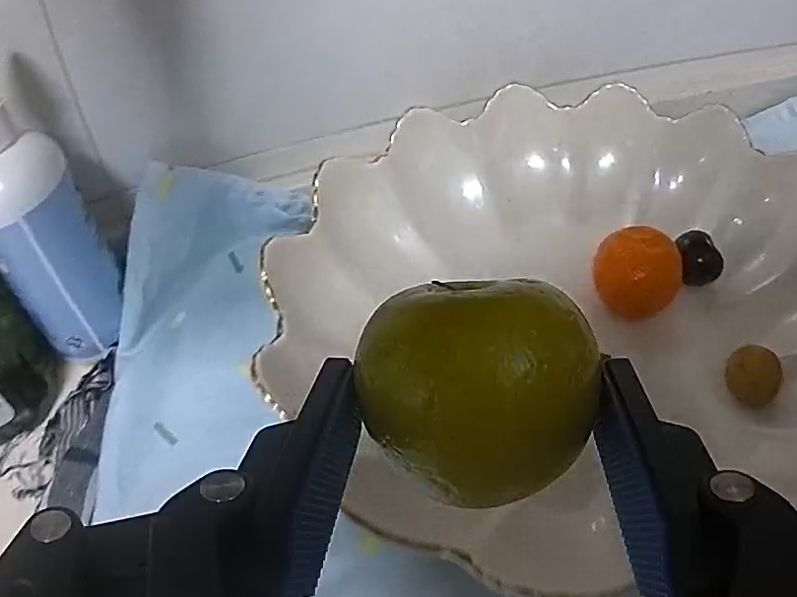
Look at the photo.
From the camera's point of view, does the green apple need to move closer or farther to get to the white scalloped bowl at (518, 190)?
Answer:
farther
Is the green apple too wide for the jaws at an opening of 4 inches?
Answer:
no
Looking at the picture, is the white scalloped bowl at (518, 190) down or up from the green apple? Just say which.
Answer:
up
